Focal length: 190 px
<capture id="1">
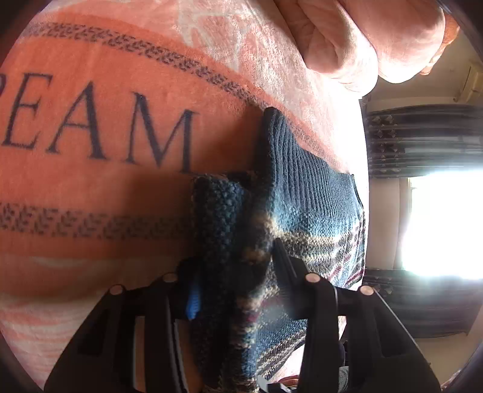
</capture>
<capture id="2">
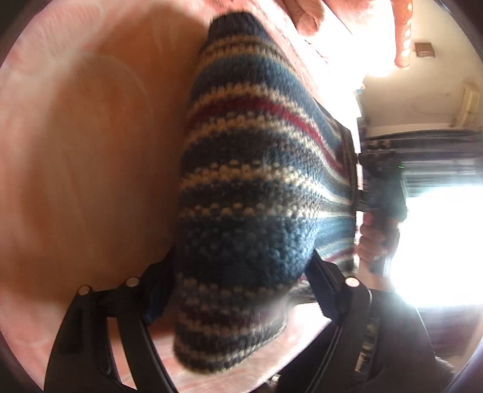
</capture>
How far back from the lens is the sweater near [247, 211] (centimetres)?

Approximately 7.1 cm

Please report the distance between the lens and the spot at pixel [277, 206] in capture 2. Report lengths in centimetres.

Approximately 7.5 cm

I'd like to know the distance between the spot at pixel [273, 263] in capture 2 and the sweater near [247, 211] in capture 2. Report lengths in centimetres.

Approximately 2.4 cm

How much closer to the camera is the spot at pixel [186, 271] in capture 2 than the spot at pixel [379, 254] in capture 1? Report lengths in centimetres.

200.5 cm

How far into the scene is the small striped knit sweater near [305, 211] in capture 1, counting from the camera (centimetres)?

Approximately 15.8 cm

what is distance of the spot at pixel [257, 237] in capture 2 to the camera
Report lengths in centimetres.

Approximately 7.1 cm

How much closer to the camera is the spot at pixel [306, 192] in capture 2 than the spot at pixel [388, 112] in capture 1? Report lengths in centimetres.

183.2 cm

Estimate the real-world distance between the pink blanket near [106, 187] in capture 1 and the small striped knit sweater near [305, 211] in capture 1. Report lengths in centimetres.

Approximately 14.9 cm

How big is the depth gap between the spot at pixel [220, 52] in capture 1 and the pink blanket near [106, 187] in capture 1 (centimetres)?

Approximately 4.8 cm

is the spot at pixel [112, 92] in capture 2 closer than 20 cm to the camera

Yes

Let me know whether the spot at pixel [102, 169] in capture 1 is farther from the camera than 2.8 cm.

Yes

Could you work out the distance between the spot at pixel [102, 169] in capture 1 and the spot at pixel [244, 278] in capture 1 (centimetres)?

Approximately 9.4 cm

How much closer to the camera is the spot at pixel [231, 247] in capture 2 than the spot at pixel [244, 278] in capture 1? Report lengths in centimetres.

2.9 cm

